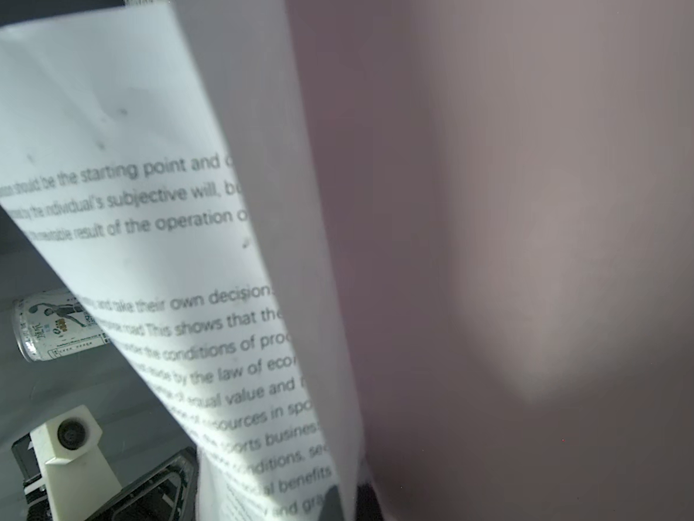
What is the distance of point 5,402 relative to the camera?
453 mm

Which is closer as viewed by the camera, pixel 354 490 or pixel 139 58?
pixel 139 58

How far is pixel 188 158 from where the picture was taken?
0.065 m

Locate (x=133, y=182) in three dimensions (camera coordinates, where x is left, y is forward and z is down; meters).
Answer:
(0.035, 0.066, -0.012)

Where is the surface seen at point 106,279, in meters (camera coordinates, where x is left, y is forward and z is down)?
(0.044, 0.073, 0.003)

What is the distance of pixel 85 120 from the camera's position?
0.064 m

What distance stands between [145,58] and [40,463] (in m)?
0.316

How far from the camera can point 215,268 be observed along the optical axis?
0.233 feet

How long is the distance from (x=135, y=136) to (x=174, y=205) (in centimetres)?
1.1

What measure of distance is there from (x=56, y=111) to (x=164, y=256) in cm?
2.6

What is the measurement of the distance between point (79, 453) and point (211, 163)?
306mm

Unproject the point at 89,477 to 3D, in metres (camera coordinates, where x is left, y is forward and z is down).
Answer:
(0.180, 0.273, 0.143)

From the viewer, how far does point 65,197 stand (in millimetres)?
69

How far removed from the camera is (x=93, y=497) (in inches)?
10.47

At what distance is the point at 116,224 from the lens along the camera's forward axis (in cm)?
6.9

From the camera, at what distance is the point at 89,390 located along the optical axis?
0.493 metres

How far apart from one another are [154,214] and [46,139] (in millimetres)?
20

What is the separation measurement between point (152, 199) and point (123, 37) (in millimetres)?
22

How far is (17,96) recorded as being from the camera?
65 millimetres
